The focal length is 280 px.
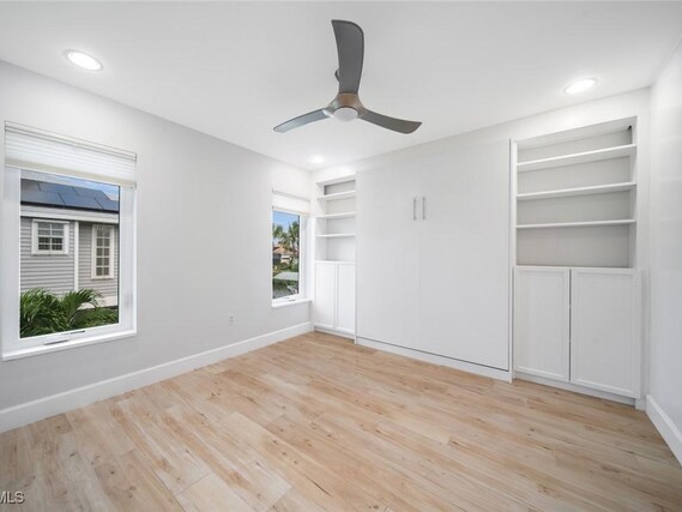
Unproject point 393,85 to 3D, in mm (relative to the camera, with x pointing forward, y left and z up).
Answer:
(2241, -399, 1329)

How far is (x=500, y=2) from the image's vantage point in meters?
1.53

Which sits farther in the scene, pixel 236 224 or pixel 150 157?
pixel 236 224

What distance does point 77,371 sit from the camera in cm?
209

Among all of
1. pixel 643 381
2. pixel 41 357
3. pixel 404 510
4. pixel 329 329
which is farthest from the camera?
pixel 329 329

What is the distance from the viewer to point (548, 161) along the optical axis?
274 cm

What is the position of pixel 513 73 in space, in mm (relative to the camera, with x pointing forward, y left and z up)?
(2137, -1239, 1322)

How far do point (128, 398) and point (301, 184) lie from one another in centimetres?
323

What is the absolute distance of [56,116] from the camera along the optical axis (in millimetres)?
2008

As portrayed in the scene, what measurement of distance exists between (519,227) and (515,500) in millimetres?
2195

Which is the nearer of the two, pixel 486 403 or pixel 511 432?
pixel 511 432

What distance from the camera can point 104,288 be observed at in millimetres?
2366

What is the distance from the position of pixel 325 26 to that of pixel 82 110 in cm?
204

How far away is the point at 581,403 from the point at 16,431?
4201 millimetres

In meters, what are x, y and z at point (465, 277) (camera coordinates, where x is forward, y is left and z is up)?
(3.02, -1.27, -0.23)

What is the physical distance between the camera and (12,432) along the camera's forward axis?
1761mm

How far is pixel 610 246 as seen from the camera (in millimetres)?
2664

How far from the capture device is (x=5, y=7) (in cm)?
140

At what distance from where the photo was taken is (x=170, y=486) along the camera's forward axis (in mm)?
1425

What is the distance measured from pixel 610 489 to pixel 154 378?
130 inches

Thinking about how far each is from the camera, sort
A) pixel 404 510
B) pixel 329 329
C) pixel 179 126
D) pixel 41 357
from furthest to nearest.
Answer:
1. pixel 329 329
2. pixel 179 126
3. pixel 41 357
4. pixel 404 510

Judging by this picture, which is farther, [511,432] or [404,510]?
[511,432]

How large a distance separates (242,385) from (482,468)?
1930 mm
